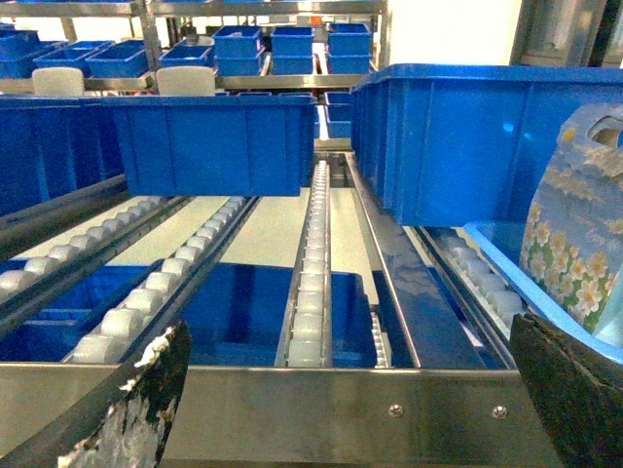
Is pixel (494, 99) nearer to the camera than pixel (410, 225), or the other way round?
pixel (494, 99)
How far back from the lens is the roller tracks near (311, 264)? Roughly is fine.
422 millimeters
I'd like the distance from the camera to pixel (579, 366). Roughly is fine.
79 millimeters
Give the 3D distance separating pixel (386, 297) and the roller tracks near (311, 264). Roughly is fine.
121 millimeters
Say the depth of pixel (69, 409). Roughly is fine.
69 millimeters
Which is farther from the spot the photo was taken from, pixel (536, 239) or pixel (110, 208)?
pixel (110, 208)
